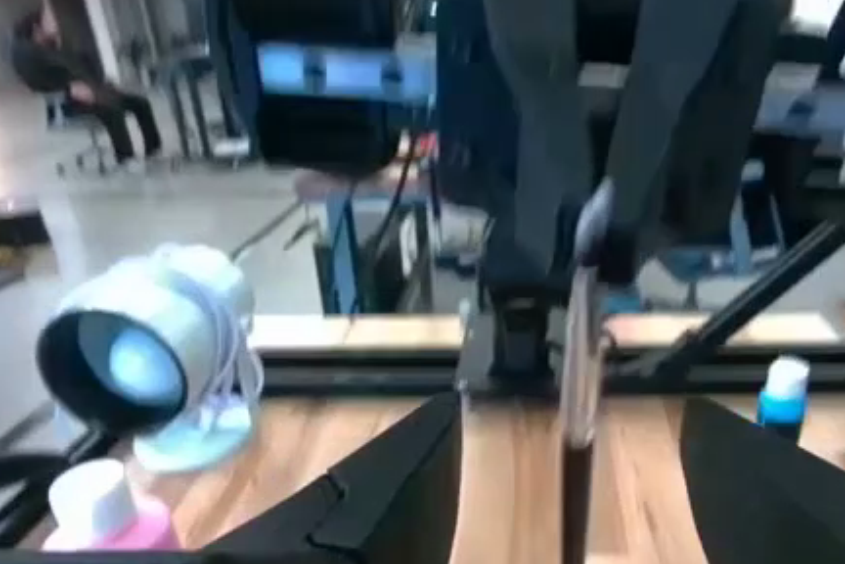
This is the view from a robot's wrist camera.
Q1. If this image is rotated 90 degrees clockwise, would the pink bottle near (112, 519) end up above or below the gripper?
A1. above

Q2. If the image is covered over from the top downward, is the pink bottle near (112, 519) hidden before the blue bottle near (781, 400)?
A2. no

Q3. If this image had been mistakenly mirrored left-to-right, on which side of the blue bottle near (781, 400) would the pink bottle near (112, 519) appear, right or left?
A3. right

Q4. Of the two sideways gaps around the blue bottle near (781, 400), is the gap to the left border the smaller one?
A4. no

